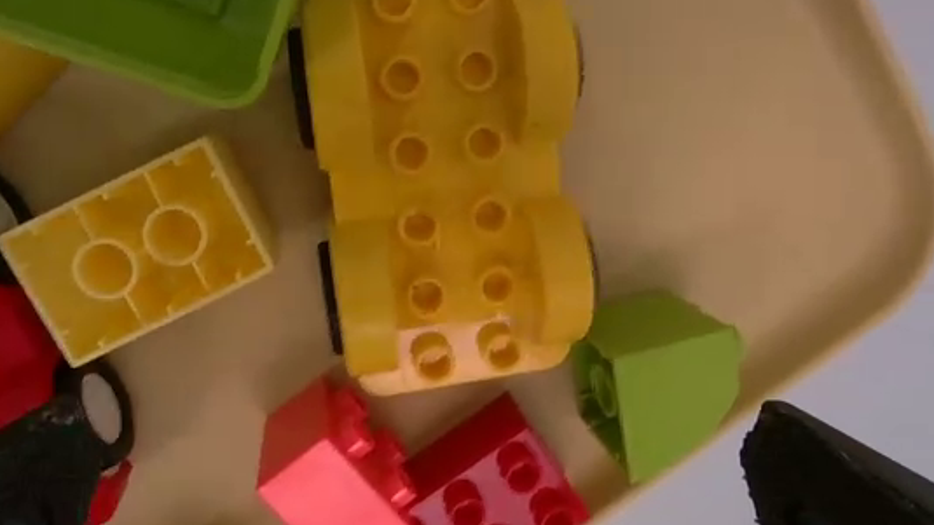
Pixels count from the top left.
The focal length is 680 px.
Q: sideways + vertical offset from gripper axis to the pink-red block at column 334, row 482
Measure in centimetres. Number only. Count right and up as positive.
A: [-1.8, -4.9]
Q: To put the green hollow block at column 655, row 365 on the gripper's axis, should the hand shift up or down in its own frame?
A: down
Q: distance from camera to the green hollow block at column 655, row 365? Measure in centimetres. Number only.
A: 15.6
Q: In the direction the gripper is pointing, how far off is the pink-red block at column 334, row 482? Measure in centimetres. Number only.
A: 3.5
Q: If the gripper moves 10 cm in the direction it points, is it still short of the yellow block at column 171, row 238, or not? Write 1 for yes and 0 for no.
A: 0
